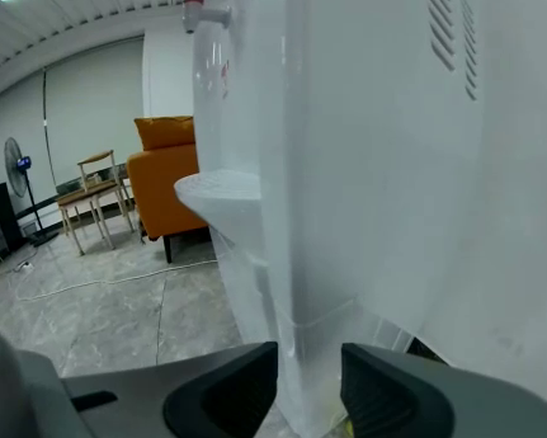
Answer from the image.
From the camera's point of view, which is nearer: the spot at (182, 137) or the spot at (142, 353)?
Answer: the spot at (142, 353)
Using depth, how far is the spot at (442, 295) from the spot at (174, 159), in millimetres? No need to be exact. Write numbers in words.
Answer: one thousand twelve millimetres
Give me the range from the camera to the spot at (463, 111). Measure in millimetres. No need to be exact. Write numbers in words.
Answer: one hundred five millimetres
